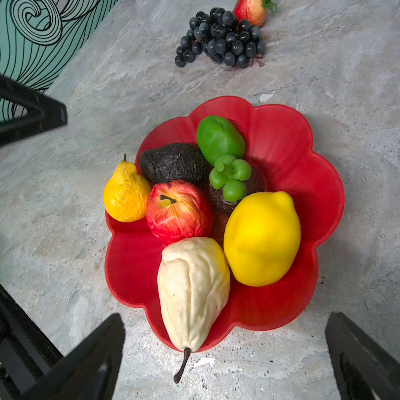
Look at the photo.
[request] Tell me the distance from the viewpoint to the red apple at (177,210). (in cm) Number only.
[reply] 21.7
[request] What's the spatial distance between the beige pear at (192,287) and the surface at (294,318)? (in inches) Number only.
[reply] 3.1
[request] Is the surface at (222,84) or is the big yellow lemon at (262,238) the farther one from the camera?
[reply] surface at (222,84)
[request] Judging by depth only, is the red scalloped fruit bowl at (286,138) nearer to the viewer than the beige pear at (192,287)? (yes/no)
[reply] No
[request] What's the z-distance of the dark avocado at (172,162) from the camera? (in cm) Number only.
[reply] 26.1
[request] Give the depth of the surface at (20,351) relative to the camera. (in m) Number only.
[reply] 0.318
